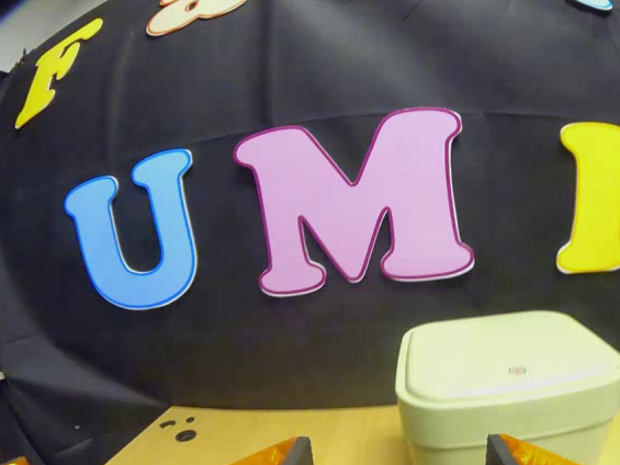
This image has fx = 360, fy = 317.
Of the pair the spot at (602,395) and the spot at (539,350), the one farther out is the spot at (539,350).
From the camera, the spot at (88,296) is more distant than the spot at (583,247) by 7.9 in.
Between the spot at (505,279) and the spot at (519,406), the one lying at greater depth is the spot at (505,279).
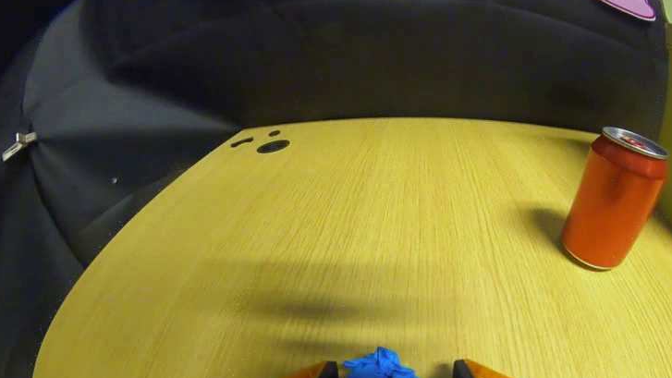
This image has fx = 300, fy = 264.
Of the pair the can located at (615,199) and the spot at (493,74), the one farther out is the spot at (493,74).
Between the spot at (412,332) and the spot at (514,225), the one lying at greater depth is the spot at (514,225).
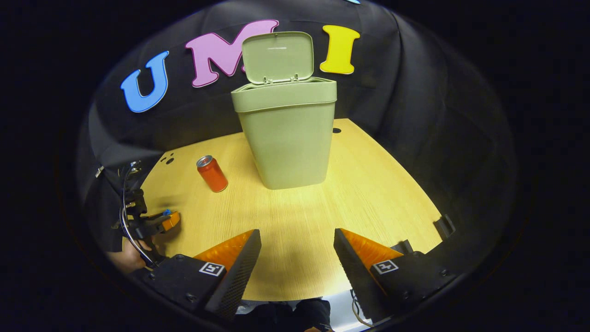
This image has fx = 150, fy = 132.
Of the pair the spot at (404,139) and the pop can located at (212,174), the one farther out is the spot at (404,139).
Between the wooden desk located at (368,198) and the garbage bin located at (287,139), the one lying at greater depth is the wooden desk.
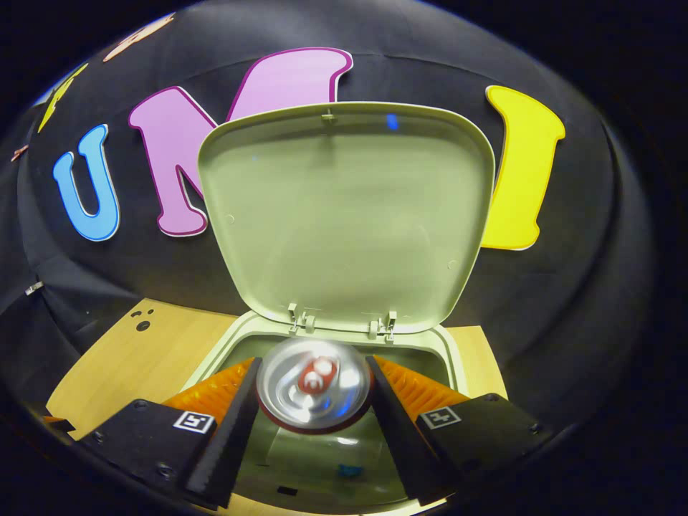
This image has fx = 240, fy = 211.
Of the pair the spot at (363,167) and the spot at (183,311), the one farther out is the spot at (183,311).
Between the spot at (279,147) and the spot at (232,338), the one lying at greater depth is the spot at (232,338).
